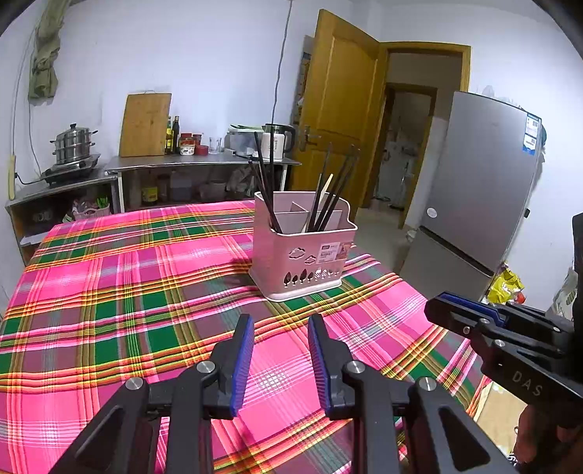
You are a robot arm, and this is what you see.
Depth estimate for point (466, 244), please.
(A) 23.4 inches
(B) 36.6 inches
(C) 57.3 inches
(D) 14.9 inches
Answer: B
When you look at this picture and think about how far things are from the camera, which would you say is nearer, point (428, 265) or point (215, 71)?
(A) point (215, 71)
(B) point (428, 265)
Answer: B
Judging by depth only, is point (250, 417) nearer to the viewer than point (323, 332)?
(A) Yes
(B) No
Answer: B
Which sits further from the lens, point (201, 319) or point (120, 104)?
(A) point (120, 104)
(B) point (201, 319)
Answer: A
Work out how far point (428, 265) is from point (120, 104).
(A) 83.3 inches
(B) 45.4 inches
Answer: A
